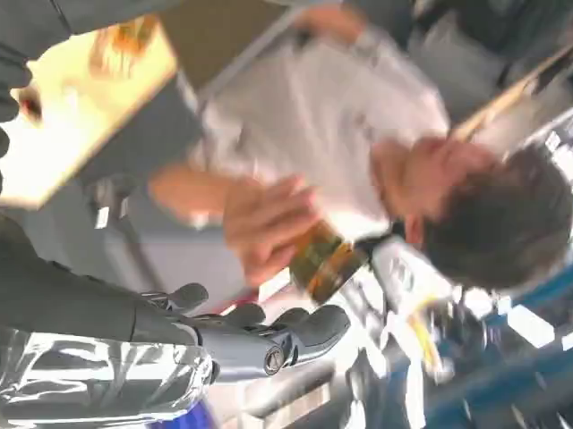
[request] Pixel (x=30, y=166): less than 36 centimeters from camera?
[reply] No.
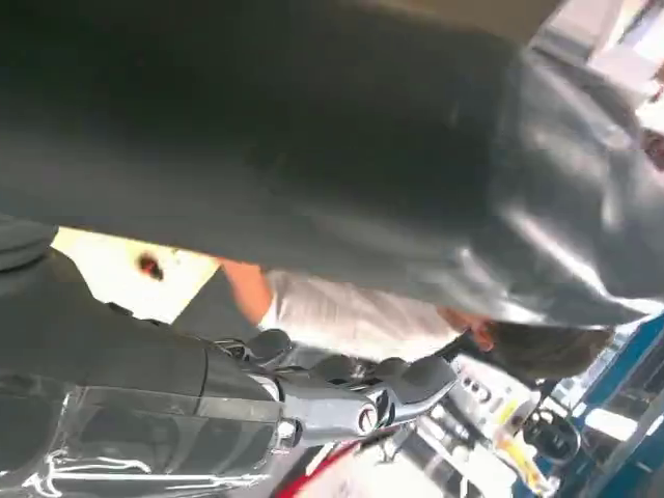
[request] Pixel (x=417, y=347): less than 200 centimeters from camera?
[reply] Yes.
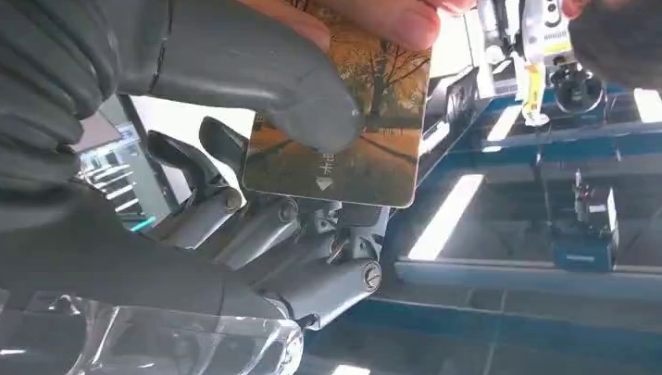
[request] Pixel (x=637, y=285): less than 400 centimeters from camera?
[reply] Yes.
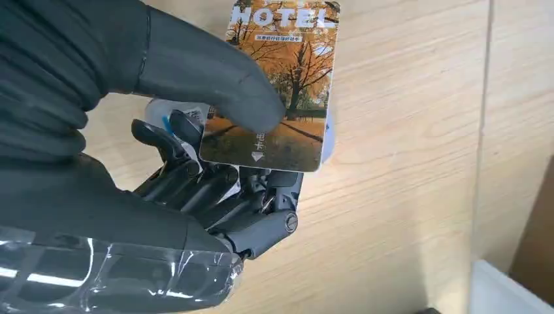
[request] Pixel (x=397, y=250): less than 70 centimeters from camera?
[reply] Yes.
